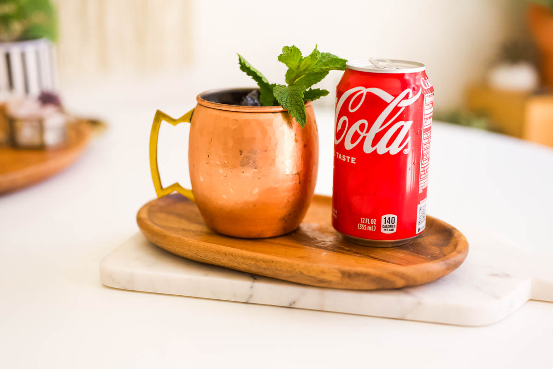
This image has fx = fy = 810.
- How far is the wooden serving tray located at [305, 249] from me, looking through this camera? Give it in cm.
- 54.6 cm
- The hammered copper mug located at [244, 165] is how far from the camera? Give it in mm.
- 533 mm
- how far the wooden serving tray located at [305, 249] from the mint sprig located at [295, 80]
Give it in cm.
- 11.5 cm
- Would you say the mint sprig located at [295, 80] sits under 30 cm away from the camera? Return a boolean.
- false
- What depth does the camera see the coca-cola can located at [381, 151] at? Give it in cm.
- 51.8 cm
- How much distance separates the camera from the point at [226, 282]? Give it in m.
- 0.523 m
